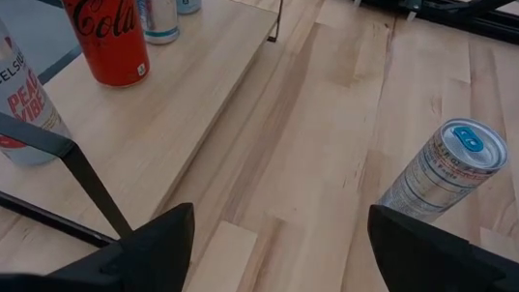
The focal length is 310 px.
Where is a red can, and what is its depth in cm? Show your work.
Location: (100, 10)
Edge pixels: (80, 42), (139, 22)
Apparent size = √((139 − 80)² + (42 − 22)²) = 62 px
Physical size ≈ 6.1 cm
Depth = focal length × physical size ÷ apparent size = 310 × 6.1 ÷ 62 = 30.5 cm
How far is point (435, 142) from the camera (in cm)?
25.2
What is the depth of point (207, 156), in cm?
37.7
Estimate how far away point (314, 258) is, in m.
0.319
